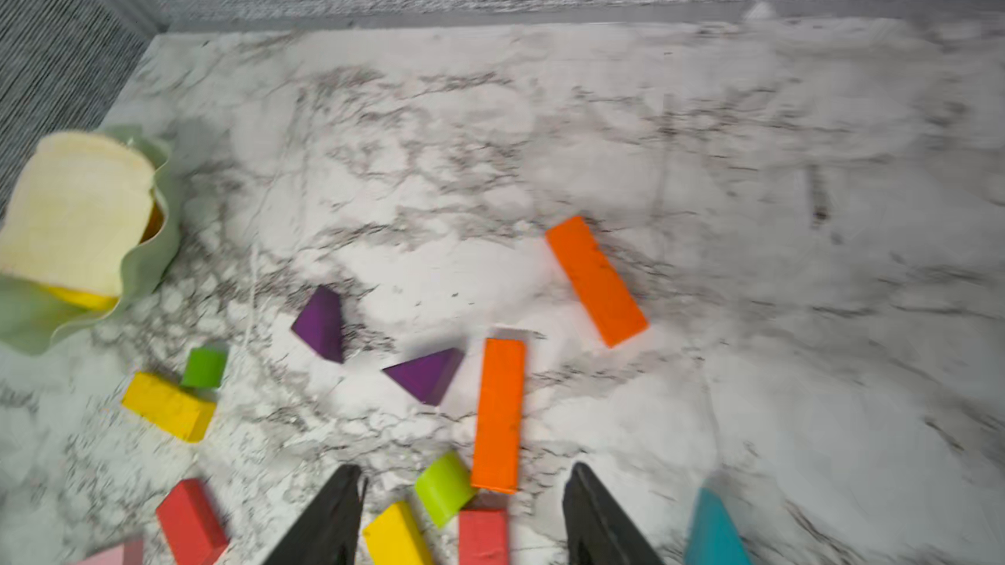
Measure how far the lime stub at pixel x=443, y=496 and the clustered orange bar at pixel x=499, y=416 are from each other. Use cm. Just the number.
5.8
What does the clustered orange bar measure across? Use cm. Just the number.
3.0
